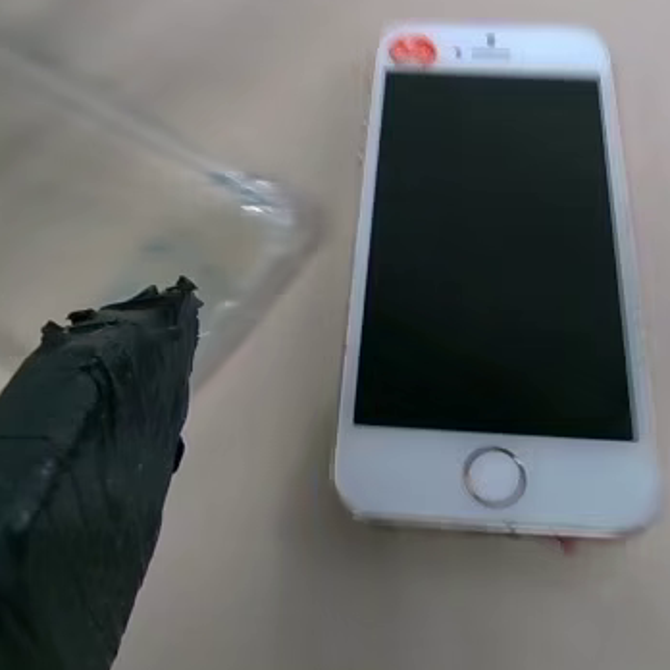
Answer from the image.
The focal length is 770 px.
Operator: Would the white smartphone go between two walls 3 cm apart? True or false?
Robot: false
